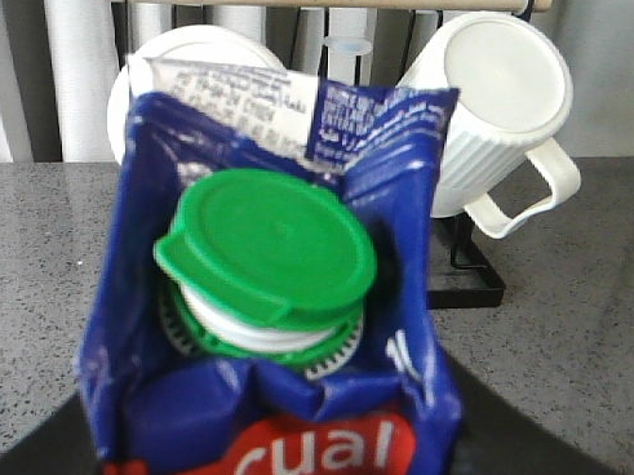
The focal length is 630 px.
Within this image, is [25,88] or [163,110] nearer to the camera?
[163,110]

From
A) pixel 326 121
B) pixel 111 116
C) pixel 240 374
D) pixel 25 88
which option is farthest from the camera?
pixel 25 88

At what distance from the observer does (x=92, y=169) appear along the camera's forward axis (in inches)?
19.82

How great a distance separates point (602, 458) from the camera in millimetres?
306

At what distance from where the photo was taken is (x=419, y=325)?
0.281ft

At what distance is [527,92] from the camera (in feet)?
1.002

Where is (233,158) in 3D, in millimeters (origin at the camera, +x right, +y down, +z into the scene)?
(-13, -12, 98)

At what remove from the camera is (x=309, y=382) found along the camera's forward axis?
3.19 inches

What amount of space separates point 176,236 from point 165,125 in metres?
0.021

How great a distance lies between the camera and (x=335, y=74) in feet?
1.086

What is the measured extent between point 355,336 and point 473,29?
0.848 ft

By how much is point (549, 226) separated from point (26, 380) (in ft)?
1.218

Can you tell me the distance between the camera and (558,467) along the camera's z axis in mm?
74

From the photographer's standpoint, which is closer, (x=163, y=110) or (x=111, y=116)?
(x=163, y=110)

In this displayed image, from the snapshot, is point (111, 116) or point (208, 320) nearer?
point (208, 320)

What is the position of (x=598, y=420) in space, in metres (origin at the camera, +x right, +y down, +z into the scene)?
(0.138, 0.089, 0.326)

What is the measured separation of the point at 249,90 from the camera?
9.9 cm

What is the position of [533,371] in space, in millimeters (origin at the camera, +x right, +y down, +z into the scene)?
(116, 71, 351)

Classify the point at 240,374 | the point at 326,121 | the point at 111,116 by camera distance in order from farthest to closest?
the point at 111,116, the point at 326,121, the point at 240,374

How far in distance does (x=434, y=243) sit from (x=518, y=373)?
119 mm

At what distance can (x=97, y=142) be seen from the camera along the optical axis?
506mm

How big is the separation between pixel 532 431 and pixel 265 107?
59 mm
